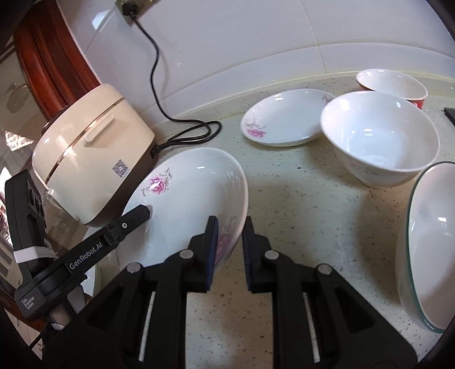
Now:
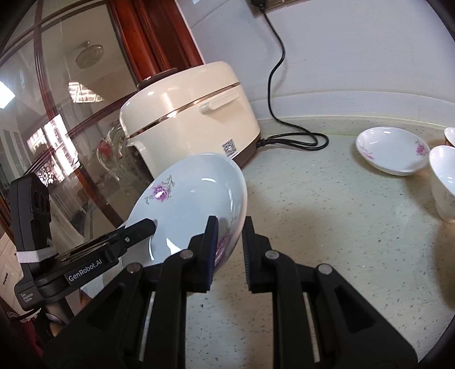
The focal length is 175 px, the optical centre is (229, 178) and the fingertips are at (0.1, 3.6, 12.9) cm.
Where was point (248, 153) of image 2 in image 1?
[145, 164]
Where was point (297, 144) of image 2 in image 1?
[189, 141]
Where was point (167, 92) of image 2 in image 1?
[61, 133]
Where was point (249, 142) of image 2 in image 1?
[141, 155]
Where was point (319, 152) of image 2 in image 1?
[210, 142]
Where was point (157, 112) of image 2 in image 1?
[55, 156]
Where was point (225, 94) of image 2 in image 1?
[102, 118]
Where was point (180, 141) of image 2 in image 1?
[77, 176]
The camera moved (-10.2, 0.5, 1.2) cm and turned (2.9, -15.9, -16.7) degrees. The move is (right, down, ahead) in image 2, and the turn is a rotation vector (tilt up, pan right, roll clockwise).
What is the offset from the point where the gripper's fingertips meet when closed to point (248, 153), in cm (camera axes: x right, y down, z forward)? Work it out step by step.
Match in image 1: (145, 164)
Lens distortion: too large to triangulate
Depth ~ 33.8 cm
Right of the camera = (x - centre x) * depth / focal length = (248 - 229) * 33.8 / 175 = 3.7 cm
Down from the camera = (y - centre y) * depth / focal length = (153 - 178) * 33.8 / 175 = -4.8 cm
Offset = (right, down, depth) - fingertips = (3.7, -4.8, 33.8) - (0.1, 3.6, 12.9) = (3.6, -8.4, 20.9) cm
Between the fingers? no
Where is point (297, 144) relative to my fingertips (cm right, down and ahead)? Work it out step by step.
Match in image 1: (189, 141)
Lens distortion: too large to triangulate
Depth ~ 32.6 cm
Right of the camera ~ 13.5 cm
Down from the camera ~ -6.8 cm
Offset = (right, down, depth) - fingertips = (13.5, -6.8, 32.6) - (0.1, 3.6, 12.9) = (13.4, -10.4, 19.7) cm
Between the fingers? no
